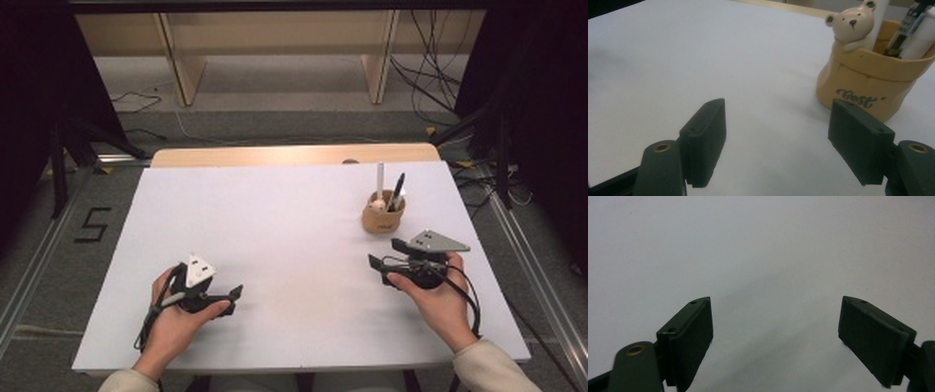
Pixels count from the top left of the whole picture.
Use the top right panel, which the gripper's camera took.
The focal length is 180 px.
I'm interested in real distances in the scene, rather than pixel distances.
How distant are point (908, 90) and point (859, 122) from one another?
0.11 metres

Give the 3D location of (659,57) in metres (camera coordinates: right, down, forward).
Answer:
(-0.166, -0.065, 0.294)

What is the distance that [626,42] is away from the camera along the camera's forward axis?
0.34 metres

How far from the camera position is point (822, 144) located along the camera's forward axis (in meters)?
0.17

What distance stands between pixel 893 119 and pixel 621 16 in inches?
22.52

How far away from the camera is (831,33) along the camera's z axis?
320 millimetres

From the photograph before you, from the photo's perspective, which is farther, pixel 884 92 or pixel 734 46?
pixel 734 46

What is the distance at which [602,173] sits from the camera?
16.4 cm

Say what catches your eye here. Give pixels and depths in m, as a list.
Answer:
- pen holder (873,83): 0.148 m

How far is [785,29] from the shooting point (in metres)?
0.34

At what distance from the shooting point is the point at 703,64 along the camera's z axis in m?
0.27

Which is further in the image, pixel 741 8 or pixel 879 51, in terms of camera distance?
pixel 741 8

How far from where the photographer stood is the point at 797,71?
25.1cm

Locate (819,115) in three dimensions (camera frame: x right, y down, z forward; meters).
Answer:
(0.063, 0.019, 0.196)

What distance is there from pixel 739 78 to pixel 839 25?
0.15m

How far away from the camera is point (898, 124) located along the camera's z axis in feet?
0.60

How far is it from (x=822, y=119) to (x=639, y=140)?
0.19 metres
